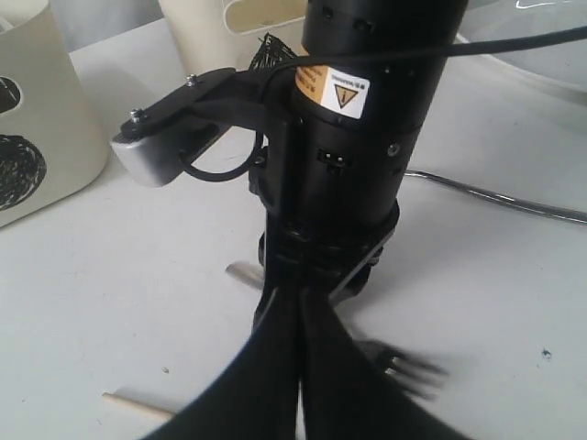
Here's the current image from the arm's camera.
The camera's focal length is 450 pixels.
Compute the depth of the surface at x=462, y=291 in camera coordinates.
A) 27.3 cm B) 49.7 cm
A)
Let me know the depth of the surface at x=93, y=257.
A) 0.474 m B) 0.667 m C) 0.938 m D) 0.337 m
D)
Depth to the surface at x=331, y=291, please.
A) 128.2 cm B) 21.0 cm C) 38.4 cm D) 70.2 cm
B)
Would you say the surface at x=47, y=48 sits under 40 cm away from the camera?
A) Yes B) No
A)
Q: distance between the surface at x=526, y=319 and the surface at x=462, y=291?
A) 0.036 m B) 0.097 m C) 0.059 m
A)
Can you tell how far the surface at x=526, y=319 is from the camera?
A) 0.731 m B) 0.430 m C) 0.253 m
C)
